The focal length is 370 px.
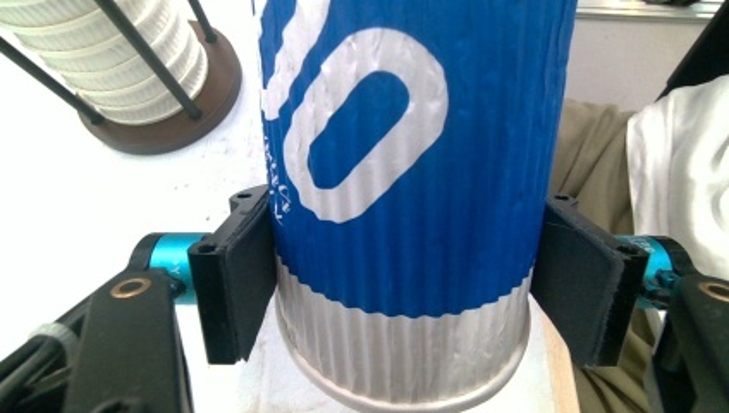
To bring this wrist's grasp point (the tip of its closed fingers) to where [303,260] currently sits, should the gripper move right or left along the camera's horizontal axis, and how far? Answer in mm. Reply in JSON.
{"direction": "left", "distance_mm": 22}

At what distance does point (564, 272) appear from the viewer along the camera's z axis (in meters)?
0.084

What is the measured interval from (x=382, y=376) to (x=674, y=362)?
5.3 cm

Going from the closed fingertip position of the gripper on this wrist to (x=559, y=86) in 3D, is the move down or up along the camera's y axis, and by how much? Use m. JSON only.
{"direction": "up", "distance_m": 0.029}

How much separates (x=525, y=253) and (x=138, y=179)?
9.18 inches

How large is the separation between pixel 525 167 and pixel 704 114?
0.316 m

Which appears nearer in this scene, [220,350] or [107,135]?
[220,350]

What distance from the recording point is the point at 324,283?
77 mm

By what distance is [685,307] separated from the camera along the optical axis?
0.204 ft

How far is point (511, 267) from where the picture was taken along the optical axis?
3.04 inches

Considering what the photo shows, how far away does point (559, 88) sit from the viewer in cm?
6.7

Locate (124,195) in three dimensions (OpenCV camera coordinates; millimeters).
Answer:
(-147, -7, 228)

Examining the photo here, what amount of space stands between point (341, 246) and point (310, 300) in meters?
0.017

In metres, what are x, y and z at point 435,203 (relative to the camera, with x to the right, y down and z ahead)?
(0.012, 0.000, 0.066)

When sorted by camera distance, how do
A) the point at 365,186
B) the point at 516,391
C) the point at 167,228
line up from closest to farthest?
the point at 365,186 < the point at 516,391 < the point at 167,228

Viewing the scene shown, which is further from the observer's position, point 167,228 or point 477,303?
point 167,228

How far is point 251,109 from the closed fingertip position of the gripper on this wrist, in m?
0.173

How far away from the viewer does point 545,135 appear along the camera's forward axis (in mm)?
69

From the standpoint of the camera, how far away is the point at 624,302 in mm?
71

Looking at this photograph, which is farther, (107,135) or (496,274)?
(107,135)

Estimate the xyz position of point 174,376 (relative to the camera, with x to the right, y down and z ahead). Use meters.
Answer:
(-0.024, 0.021, 0.047)

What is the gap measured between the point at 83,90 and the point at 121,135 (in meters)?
0.033

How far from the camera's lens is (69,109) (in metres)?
0.256

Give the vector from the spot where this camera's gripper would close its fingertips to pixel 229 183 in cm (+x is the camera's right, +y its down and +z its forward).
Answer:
(-9.2, -2.1, 11.3)

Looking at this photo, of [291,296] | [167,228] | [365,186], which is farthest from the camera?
[167,228]

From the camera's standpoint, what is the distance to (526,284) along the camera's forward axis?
0.085 meters
